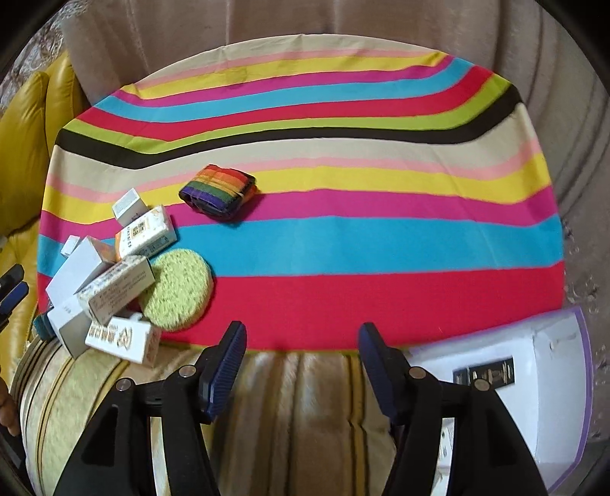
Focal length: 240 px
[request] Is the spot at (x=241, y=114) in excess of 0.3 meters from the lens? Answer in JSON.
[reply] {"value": true}
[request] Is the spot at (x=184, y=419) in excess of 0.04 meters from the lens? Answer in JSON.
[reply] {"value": true}
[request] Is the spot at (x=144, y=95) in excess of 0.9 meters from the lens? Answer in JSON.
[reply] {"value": false}
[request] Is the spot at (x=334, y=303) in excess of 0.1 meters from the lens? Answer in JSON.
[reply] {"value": true}
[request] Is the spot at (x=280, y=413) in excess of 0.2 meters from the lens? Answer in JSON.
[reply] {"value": false}
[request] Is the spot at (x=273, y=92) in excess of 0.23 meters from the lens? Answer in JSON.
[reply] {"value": true}
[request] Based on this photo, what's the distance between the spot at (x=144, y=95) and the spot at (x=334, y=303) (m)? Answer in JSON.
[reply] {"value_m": 0.677}
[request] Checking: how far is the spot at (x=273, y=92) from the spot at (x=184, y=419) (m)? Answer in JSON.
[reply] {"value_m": 0.558}
